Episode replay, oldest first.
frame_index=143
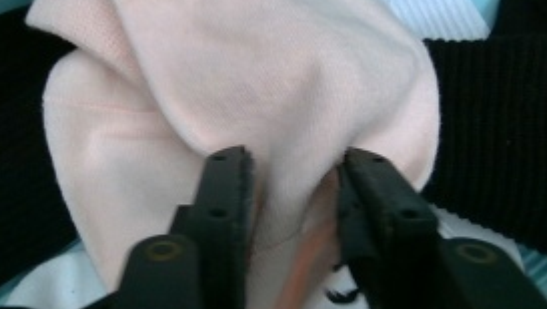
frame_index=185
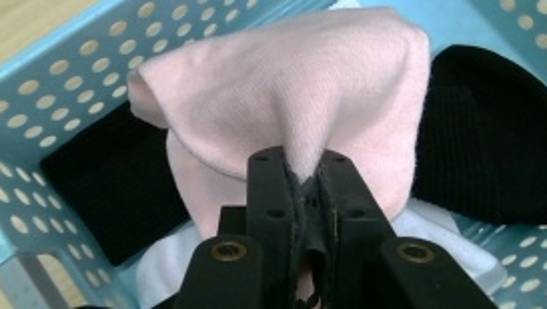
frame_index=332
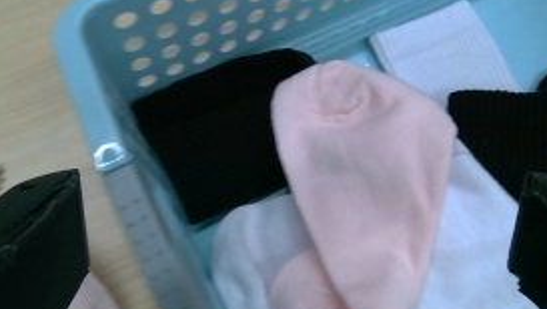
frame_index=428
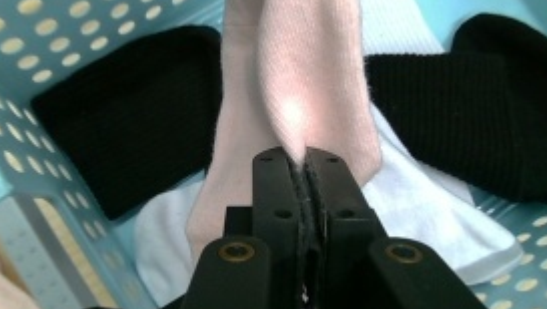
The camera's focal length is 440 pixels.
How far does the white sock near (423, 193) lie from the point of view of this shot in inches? 7.7 in
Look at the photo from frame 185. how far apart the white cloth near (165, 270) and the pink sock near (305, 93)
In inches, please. 6.0 in
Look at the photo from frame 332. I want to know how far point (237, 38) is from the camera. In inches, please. 8.7 in
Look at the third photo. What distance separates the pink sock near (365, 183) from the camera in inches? 7.6 in
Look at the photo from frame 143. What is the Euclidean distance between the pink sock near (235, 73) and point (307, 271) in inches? 1.8 in
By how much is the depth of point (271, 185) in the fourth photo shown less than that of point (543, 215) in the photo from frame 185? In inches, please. 4.9 in
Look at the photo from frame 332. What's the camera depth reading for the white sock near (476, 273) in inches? 7.5 in
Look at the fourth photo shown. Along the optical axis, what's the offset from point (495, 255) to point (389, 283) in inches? -5.0 in
